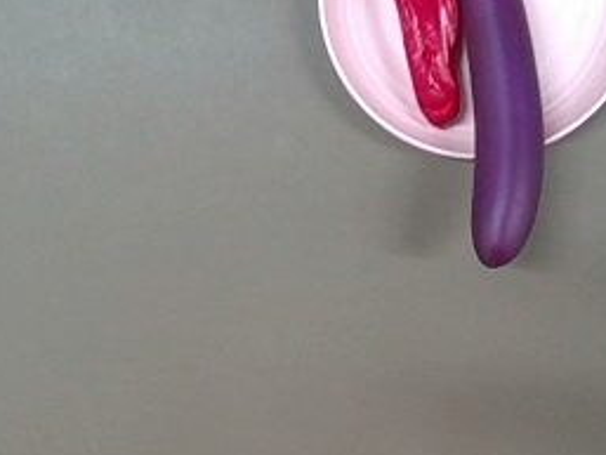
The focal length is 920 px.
Does the surface at 166,442 or the surface at 486,71 sit farther from the camera?
surface at 166,442
Straight-line distance, the eggplant near 501,71 to the surface at 571,168? Use cm. Leave out the unit.
10
The chili near 418,12 from the surface at 45,152, distance? Use cm. Leave out the unit.
26
what depth is the eggplant near 501,71 at
Use cm. Leave out the unit.
53
Estimate how far from the lens the chili near 418,12 is. Use cm. Leave out the unit.
55
I'm checking: the surface at 369,269 further than 30 cm from the camera?
Yes.
Please report the distance between the lens and the surface at 45,152. Use cm. Leave out the unit.
62
